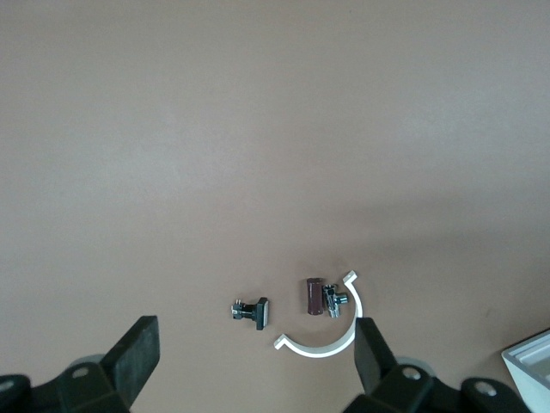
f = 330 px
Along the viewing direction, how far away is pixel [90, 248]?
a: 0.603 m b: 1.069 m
a
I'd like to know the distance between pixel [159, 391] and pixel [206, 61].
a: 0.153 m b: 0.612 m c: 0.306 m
b
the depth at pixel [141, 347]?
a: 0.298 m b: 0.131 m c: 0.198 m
b
